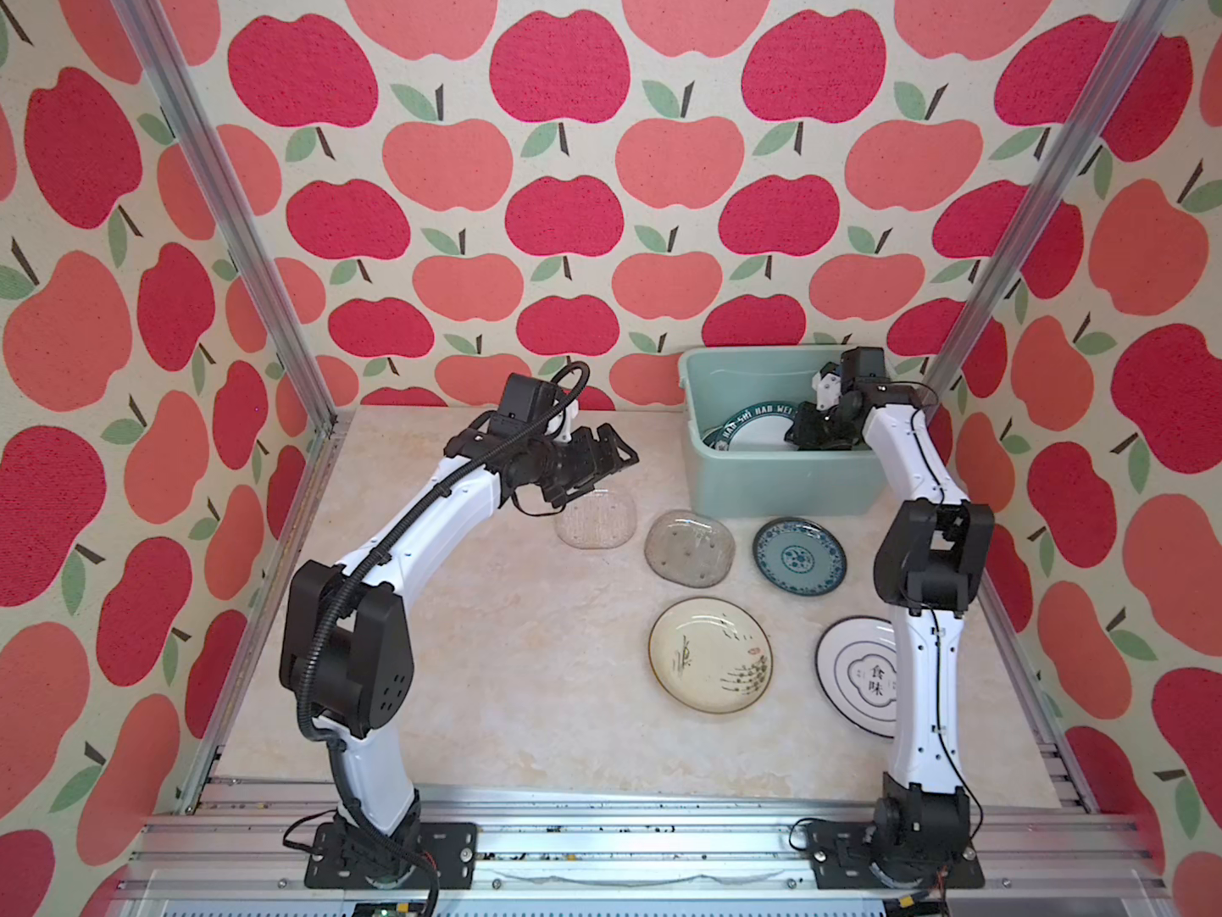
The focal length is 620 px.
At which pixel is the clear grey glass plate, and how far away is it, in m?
(683, 547), 1.047 m
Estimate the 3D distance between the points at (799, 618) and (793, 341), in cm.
50.4
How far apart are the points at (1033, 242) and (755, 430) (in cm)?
50.4
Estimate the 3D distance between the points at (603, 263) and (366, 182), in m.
0.382
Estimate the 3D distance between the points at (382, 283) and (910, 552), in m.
0.894
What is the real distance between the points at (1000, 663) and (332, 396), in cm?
124.9
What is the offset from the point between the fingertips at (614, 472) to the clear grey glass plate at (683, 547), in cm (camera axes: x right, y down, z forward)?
12.3, 12.7, 17.4
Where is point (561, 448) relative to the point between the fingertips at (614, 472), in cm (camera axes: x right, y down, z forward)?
-7.1, -2.9, -10.4
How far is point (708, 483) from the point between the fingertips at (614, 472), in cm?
20.7
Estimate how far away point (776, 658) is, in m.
0.903
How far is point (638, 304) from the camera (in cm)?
109.1
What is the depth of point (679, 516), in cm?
106.2
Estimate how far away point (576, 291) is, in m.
1.069
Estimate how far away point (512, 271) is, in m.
1.040
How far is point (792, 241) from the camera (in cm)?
100.6
